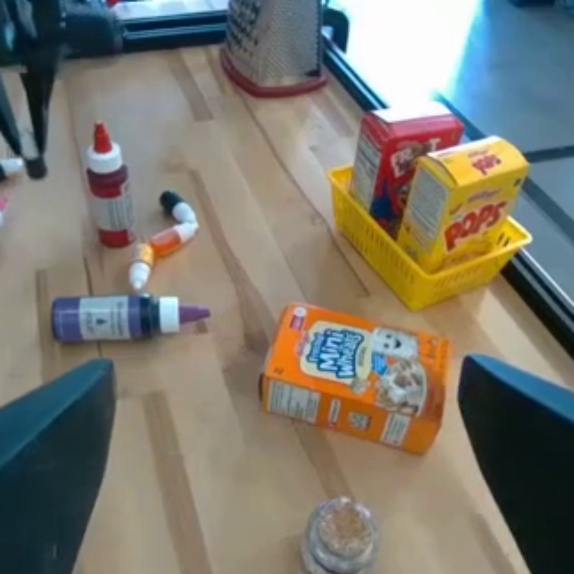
1. What length does the orange box seen at <354, 372> have?
1. 0.260 meters
2. 0.054 meters
3. 0.119 meters
3
2. How wide is the orange box seen at <354, 372> from the gripper's point of view?
1. 0.081 meters
2. 0.052 meters
1
3. For the orange box seen at <354, 372> and the red-bodied bottle seen at <114, 215>, which is farther from the camera?
1. the orange box
2. the red-bodied bottle
2
